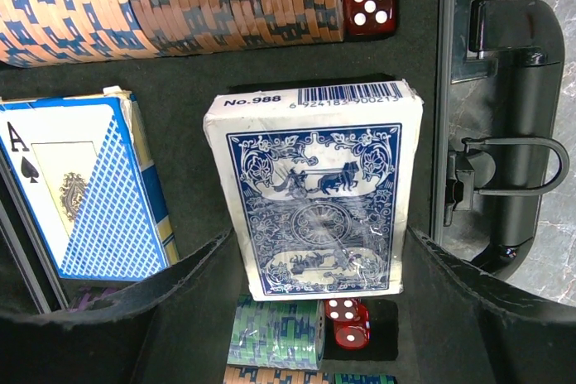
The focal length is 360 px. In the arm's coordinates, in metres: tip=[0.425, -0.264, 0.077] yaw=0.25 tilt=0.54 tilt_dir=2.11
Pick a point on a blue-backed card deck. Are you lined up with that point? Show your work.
Blue-backed card deck: pixel (73, 144)
Spot straight below the gripper: (323, 231)
Offset right in the picture ≈ -0.106 m
Offset up in the picture ≈ 0.033 m
Picture right, in the arm's axes = (cos(yaw), sin(yaw)) = (cos(0.25), sin(0.25)) = (0.969, 0.247)
Picture up, in the arm's axes = (-sin(yaw), cos(yaw)) = (-0.247, 0.969)
Move = offset right * picture right + offset up * picture up = -0.106 * (0.969, 0.247) + 0.033 * (-0.247, 0.969) = (-0.111, 0.006) m
Target = tip + move = (0.425, -0.264) + (-0.111, 0.006) = (0.314, -0.258) m
Distance to move = sqrt((-0.111)^2 + 0.006^2) = 0.111 m
Lined up (within 0.02 m)? 0.111 >= 0.02, so no
